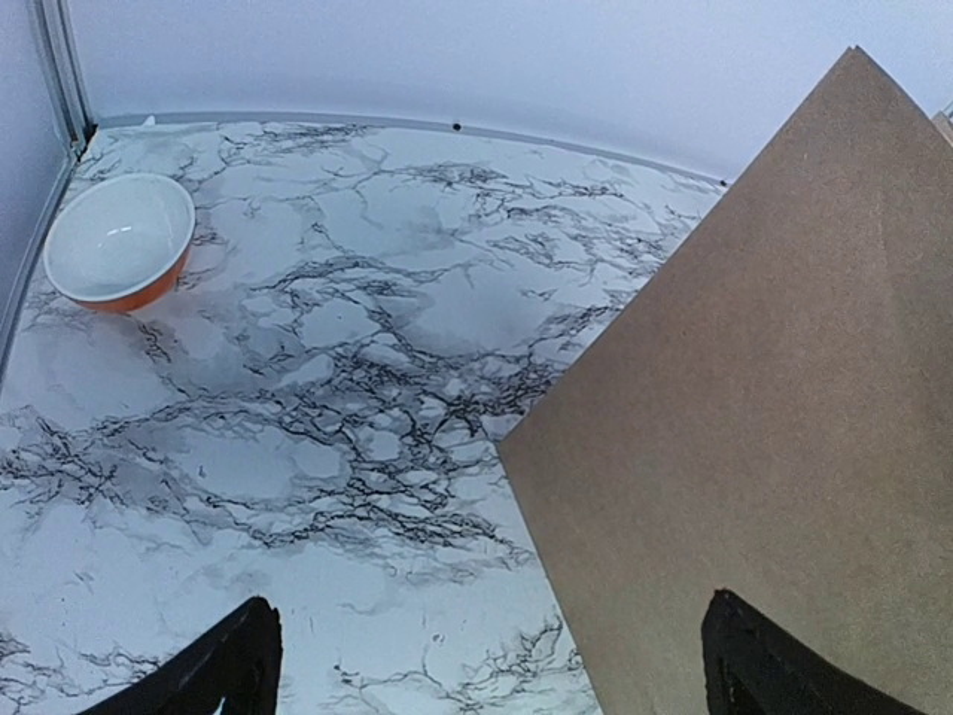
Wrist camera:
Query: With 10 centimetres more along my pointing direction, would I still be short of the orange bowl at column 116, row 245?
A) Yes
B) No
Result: A) Yes
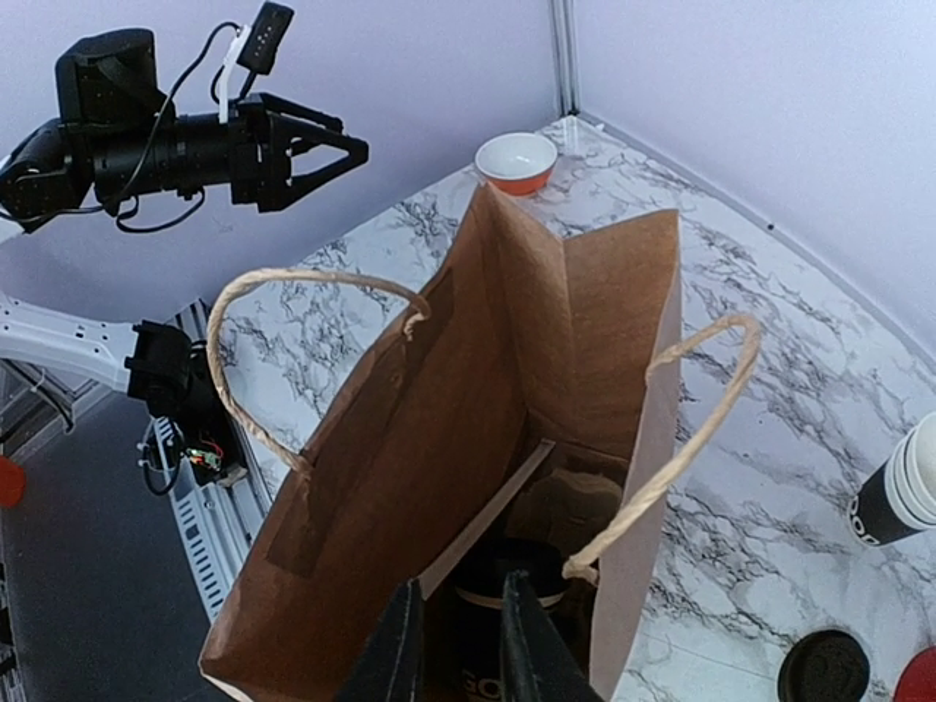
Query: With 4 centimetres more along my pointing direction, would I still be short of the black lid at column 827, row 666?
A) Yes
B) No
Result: A) Yes
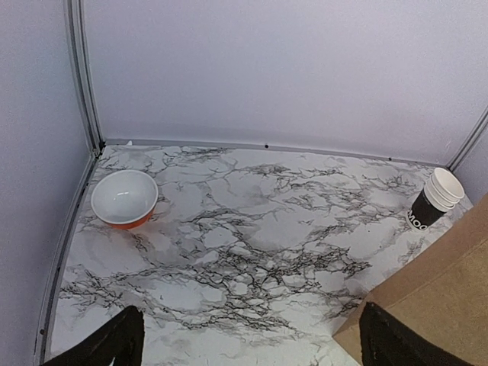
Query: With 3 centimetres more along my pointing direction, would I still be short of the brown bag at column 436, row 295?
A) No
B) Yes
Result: B) Yes
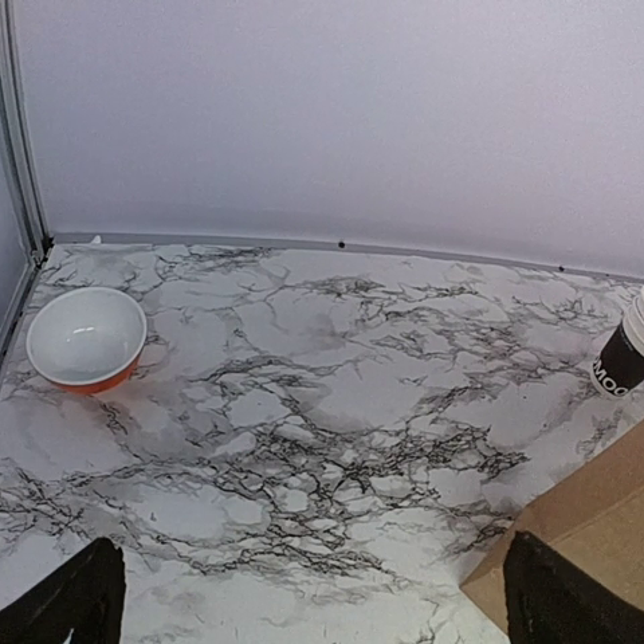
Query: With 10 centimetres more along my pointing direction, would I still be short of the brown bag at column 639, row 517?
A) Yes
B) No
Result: B) No
